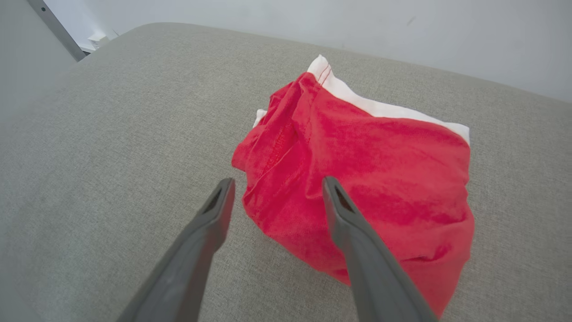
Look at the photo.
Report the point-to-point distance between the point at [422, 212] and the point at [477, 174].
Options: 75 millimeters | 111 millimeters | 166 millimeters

111 millimeters

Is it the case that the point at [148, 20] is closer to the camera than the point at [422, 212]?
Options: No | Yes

No

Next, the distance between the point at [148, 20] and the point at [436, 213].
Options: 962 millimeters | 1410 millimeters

962 millimeters

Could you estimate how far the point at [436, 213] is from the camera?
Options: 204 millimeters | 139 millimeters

139 millimeters

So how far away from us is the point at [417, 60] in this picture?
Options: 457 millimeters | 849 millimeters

457 millimeters

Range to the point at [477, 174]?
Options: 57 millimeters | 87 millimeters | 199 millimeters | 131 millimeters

199 millimeters

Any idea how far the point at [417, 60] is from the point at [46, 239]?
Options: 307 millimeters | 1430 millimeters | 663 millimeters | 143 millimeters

663 millimeters

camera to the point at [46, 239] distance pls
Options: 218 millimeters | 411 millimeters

218 millimeters

